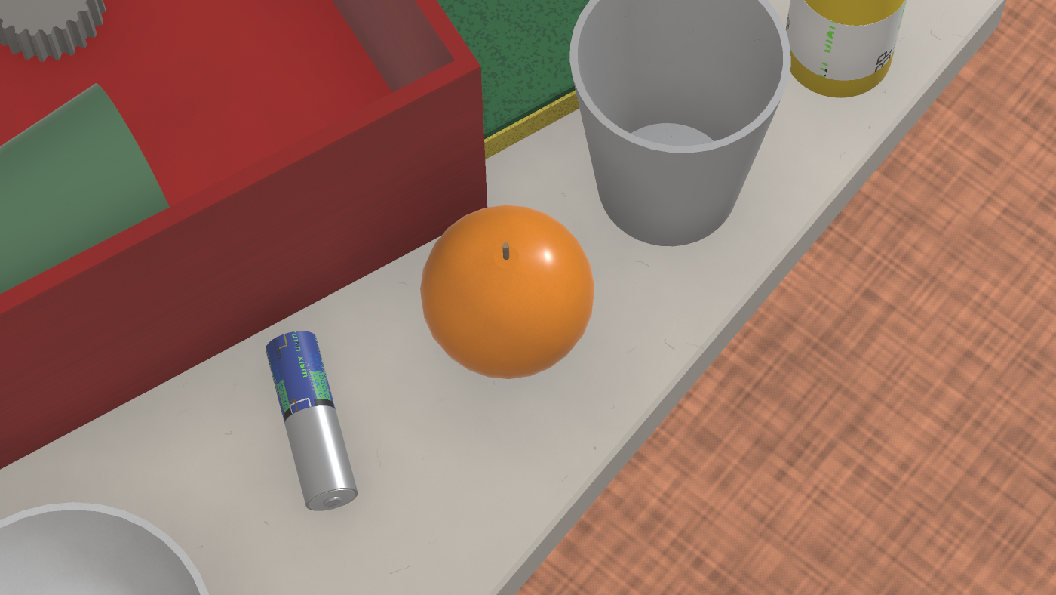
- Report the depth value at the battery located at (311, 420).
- Approximately 0.978 m.
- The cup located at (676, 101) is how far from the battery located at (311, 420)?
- That's roughly 0.206 m.
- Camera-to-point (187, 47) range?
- 1.070 m or so.
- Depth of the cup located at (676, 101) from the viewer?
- 1.039 m, roughly.
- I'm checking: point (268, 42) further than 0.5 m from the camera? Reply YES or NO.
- YES
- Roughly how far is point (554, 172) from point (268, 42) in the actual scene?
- It's about 0.137 m.
